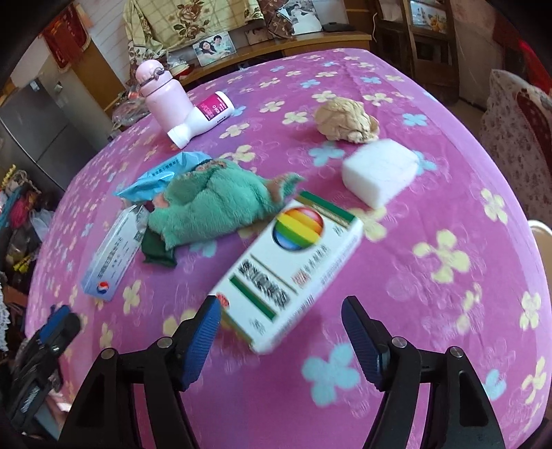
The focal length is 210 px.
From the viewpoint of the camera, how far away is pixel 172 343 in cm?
7.3

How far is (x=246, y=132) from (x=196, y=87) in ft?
1.600

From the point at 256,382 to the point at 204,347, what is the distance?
0.199 feet

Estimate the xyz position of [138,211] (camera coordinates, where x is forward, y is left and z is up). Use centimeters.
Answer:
(19.7, 15.5, 3.8)

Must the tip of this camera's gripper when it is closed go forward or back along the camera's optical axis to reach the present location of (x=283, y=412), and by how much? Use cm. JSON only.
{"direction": "back", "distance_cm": 2.0}

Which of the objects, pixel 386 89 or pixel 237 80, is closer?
pixel 386 89

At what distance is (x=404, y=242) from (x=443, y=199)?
0.063 meters

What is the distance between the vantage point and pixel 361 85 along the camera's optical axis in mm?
261

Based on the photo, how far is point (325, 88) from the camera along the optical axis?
277mm

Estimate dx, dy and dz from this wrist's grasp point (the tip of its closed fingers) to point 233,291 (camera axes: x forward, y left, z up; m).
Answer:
(0.001, 0.029, 0.007)

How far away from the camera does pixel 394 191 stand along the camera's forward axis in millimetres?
149

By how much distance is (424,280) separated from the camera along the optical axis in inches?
4.79

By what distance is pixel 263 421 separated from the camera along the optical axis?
0.356ft

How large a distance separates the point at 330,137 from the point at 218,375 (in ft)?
0.789

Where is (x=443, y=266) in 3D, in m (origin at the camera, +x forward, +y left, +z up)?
(0.121, -0.121, -0.016)

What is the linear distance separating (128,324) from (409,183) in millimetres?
310

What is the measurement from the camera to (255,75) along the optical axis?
401mm

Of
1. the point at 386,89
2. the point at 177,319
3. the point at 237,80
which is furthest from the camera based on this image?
the point at 237,80

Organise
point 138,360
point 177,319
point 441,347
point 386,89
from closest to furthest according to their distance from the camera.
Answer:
point 138,360
point 441,347
point 177,319
point 386,89

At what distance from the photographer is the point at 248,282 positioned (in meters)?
0.130

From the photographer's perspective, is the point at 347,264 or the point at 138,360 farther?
the point at 347,264

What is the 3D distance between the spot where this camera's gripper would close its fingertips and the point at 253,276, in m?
0.024

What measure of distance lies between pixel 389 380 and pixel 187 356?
3.03 inches

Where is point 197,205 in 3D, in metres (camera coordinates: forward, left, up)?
(0.154, 0.062, 0.031)

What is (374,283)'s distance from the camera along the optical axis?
0.133m

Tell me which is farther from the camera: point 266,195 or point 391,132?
point 391,132

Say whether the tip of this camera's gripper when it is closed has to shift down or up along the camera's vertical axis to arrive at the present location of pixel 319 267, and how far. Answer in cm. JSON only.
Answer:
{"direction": "up", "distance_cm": 2.4}
